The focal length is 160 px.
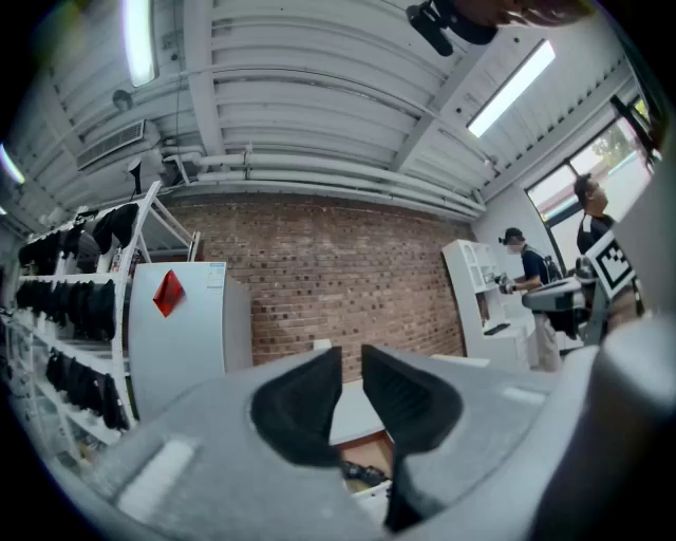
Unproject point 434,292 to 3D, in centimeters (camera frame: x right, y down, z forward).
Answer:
(99.8, 27.1, 162.7)

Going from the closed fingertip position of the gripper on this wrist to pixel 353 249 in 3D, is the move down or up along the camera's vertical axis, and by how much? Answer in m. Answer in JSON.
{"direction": "up", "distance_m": 0.223}

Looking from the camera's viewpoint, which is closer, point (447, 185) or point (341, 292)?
point (341, 292)

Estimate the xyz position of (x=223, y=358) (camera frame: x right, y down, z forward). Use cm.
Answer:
(-46.3, 34.7, 47.2)

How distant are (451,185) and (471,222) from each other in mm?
916

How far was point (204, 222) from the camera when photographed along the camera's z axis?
1.128 meters

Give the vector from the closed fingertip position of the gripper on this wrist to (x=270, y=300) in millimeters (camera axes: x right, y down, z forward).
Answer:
(-565, 194, 1014)

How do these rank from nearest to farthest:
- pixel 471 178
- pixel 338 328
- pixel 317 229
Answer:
pixel 338 328, pixel 317 229, pixel 471 178

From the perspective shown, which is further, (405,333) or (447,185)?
(447,185)

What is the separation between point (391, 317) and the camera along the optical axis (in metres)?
1.374

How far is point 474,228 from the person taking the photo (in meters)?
2.387

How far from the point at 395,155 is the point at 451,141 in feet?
2.334

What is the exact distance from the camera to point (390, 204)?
1.873 m

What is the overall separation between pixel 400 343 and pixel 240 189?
214.1cm

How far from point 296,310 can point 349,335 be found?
462 millimetres

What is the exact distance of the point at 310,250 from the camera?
134.9 centimetres

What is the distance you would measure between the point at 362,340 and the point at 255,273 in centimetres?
101.8

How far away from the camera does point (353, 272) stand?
1.407m

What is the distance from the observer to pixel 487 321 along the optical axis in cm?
154.2

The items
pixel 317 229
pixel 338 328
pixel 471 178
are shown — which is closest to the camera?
pixel 338 328

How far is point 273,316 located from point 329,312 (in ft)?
1.406

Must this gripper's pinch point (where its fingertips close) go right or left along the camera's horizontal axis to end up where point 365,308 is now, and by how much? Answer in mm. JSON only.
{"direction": "right", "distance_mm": 173}

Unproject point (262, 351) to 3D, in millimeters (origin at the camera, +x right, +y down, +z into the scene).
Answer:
(-587, 596, 986)

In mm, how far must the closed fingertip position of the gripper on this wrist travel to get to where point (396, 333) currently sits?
1416

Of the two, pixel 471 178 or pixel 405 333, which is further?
pixel 471 178

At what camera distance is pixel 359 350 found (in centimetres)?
119.5

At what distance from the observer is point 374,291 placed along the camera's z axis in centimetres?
141.1
